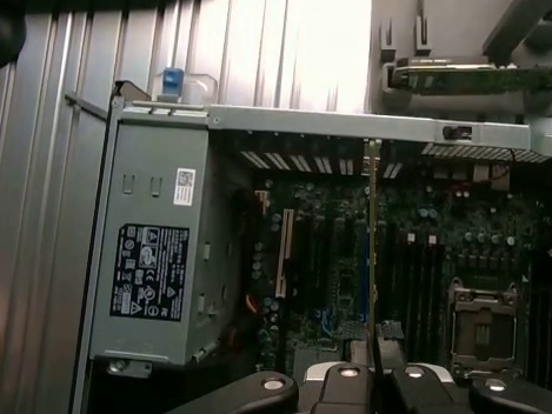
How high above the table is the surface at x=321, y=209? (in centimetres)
1.7cm
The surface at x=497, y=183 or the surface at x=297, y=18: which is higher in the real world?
The surface at x=497, y=183
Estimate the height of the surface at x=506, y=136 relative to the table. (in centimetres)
16.9cm
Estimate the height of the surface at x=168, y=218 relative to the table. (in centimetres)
16.3cm
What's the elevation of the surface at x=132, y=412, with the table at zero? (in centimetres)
16.3cm
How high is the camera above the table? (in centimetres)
48.2cm
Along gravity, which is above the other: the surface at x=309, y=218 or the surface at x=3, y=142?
The surface at x=309, y=218
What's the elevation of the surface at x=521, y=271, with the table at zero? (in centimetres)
2.0cm
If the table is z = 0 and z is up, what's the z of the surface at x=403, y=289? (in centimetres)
2.0cm
